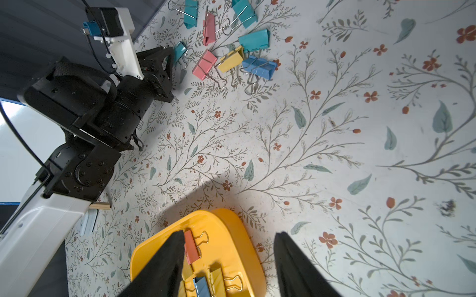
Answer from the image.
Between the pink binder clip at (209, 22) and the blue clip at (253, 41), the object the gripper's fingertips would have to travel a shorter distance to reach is the blue clip.
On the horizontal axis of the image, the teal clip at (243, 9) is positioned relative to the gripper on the right.
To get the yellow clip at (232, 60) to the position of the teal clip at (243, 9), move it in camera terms 0.019 metres right, 0.064 metres up and 0.024 metres back.
